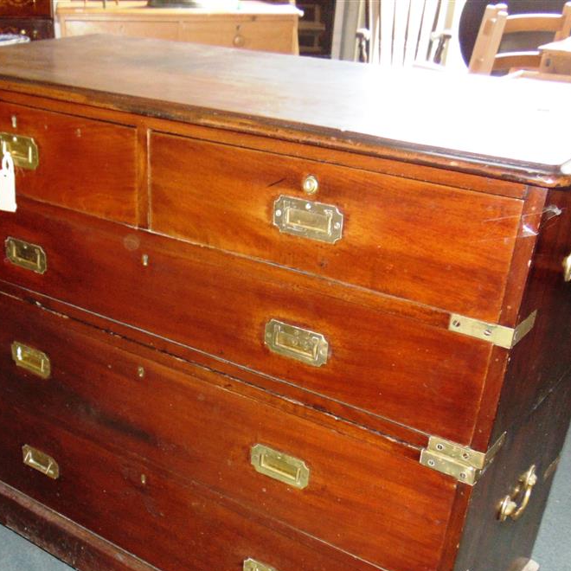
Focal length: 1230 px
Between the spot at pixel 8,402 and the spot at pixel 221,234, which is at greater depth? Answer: The spot at pixel 8,402
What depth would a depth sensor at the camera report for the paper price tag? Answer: Around 2.05 m
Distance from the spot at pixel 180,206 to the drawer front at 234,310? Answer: Around 0.18 m
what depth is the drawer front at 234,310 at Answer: Around 1.87 m
